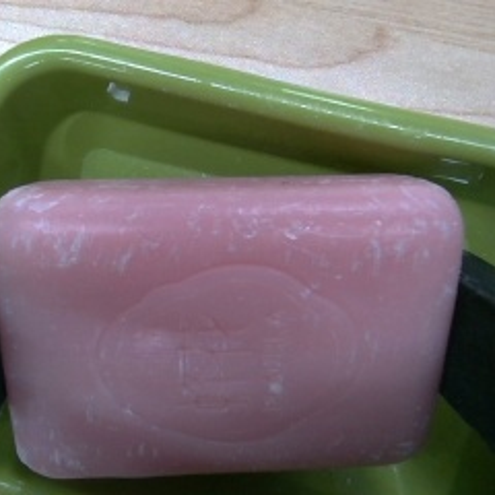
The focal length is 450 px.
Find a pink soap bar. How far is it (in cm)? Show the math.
Location: (223, 308)
Edge pixels: (0, 331), (448, 322)
Apparent size = sqrt((448 - 0)^2 + (331 - 322)^2) = 448 px
True size: about 7.3 cm
Distance from the camera = focal length * true size / apparent size = 450 * 7.3 / 448 = 7.3 cm
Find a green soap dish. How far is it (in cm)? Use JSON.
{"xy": [87, 108], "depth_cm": 9.9}
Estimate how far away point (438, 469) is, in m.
0.103
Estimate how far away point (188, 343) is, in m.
0.070
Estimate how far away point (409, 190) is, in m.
0.068
